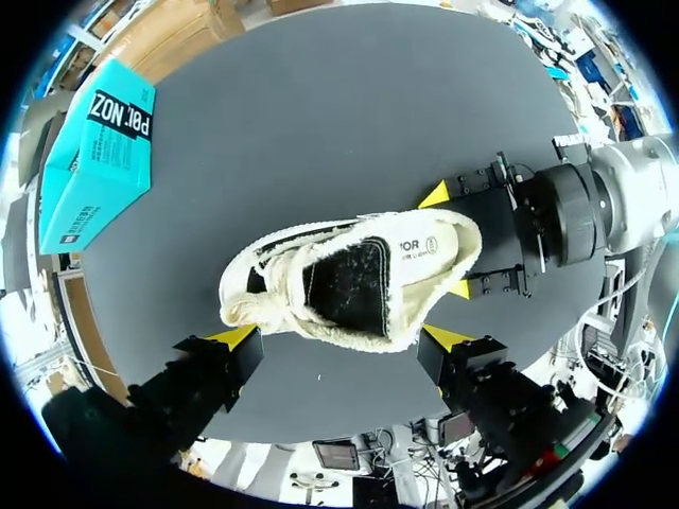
<question>Is the point at (265, 173) nearer the camera than the point at (230, 346) is? Write 1 for yes and 0 for no.</question>
<answer>0</answer>
<question>What's the range from the camera to the point at (216, 295) (mm)? No need to be exact.</question>
<answer>242mm</answer>
<question>Quick one: depth of the point at (487, 306) (mm)? No need to be exact.</question>
<answer>236mm</answer>
<question>How far apart are the point at (298, 150) and the point at (230, 346) in real space, point to point (mm)? No need to be exact.</question>
<answer>215mm</answer>
<question>depth from camera for the point at (518, 302)
I need it in mm. No need to be exact.</question>
<answer>234mm</answer>
<question>Next, the distance between the point at (518, 302) and the point at (265, 173). I need it in mm. No need to be exact.</question>
<answer>368mm</answer>
